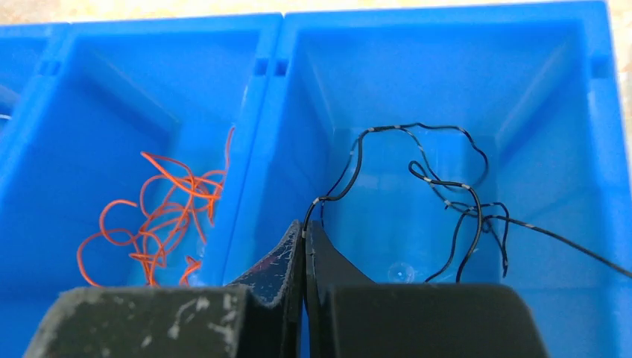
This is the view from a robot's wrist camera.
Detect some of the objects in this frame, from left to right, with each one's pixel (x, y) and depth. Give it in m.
blue plastic bin: [109, 93]; 0.242 m
orange string: [164, 229]; 0.271 m
blue plastic bin: [533, 86]; 0.177 m

